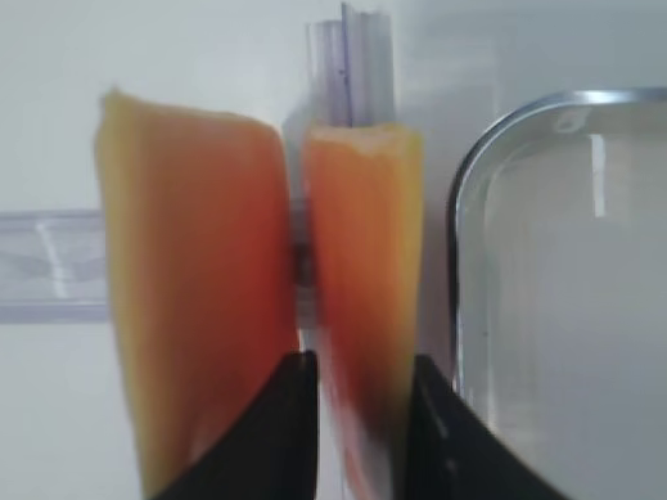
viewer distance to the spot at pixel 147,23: 18 cm.
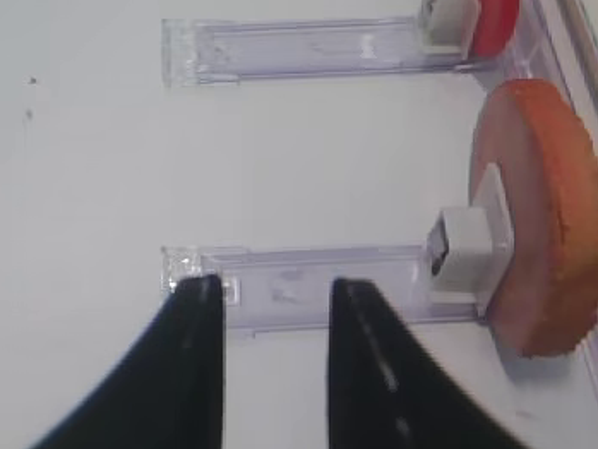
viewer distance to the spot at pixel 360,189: 37 cm.
